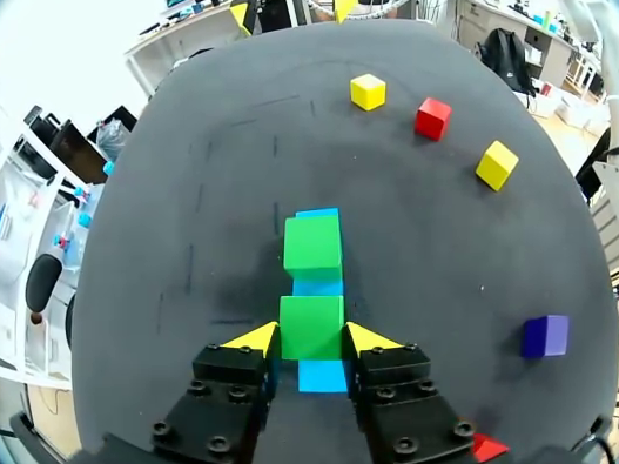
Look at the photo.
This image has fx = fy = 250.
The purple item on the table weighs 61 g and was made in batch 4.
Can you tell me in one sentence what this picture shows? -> A black gripper with yellow tips reaches toward green and blue blocks on a dark table, with yellow, red and purple blocks scattered nearby and a cluttered room behind.
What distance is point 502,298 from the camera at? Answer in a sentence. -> Point 502,298 sits about 14.7 cm away.
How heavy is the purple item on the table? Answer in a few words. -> 61 g
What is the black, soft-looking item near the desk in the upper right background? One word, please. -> Backpack
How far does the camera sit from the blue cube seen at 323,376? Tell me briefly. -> Looks like 12.4 cm.
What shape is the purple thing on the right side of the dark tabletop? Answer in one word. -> Cube
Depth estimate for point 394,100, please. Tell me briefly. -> Looks like 26.2 cm.
